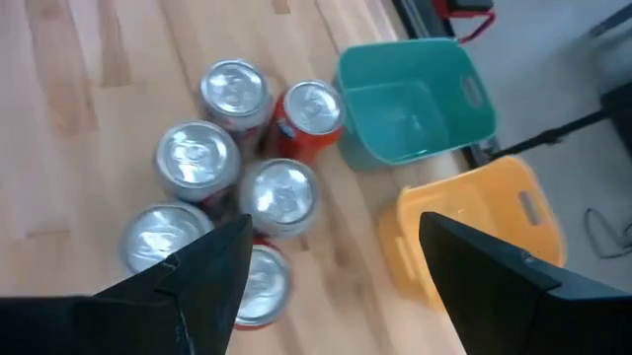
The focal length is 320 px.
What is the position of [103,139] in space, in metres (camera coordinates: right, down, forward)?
(-0.220, -0.038, 0.333)

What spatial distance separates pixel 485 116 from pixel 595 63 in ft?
8.48

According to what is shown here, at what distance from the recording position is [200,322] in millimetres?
68

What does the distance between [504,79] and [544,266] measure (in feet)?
7.12

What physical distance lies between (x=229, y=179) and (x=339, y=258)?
0.603 feet

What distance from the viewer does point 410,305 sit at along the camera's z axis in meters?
0.39

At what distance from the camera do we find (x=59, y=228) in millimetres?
300

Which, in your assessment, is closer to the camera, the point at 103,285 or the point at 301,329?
the point at 103,285

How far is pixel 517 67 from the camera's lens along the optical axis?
6.364ft

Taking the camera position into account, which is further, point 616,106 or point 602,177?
point 602,177

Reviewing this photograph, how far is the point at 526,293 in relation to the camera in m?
0.06

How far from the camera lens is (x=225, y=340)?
0.08 metres

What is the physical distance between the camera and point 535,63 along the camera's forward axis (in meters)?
2.01

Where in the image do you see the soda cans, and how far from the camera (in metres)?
(279,195), 0.248 metres

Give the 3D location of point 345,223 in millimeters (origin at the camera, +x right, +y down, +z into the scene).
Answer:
(38, 57, 390)

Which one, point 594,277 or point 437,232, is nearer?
point 437,232

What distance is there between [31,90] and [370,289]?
42.1 centimetres

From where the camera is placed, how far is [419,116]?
0.47 m
